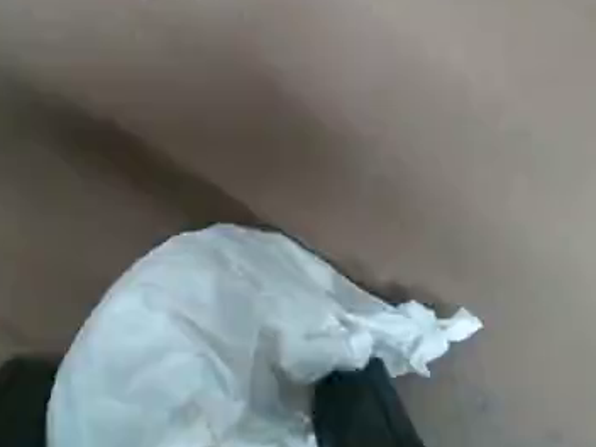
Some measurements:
distance the used tissue at (198, 378) to the spot at (248, 383): 1.0cm
which farther the spot at (248, 383) or the spot at (464, 403): The spot at (464, 403)
the used tissue at (198, 378) vs the spot at (529, 275) nearer: The used tissue at (198, 378)
the spot at (464, 403) to the spot at (309, 117) dist: 8.8cm
measured depth of the spot at (586, 77): 15.8cm
the spot at (309, 117) z distance from camera: 15.1cm
